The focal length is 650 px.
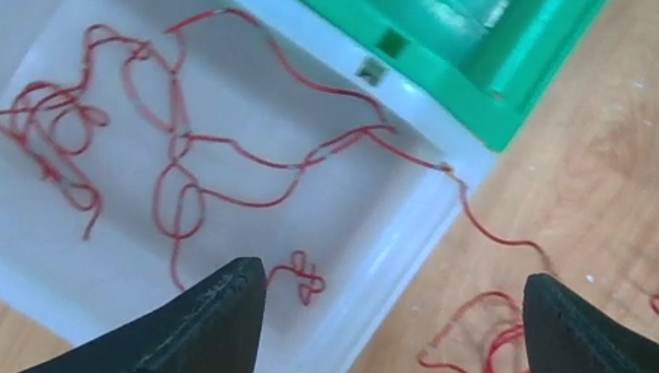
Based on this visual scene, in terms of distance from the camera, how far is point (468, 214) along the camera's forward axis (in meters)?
0.271

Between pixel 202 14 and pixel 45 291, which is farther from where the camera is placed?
pixel 202 14

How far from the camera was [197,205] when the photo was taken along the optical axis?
10.51 inches

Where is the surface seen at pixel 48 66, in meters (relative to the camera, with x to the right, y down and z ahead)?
(-0.107, -0.046, 0.263)

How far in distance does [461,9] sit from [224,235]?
131mm

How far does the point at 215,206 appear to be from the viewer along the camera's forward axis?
267mm

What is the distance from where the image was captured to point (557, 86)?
261 mm

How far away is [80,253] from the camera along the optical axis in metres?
0.246

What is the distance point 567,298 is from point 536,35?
125mm

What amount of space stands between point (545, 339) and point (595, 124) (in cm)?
16.8

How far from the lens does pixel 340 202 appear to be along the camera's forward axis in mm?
266

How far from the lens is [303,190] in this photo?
266 mm

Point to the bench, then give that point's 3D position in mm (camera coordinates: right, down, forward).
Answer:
(649, 87), at (134, -41, 260)

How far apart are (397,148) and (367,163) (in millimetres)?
14

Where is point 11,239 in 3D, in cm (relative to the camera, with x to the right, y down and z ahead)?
(-10.0, 1.7, 21.6)

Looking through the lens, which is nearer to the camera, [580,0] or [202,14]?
[580,0]

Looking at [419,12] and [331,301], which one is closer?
[331,301]

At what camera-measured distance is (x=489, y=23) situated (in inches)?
10.06
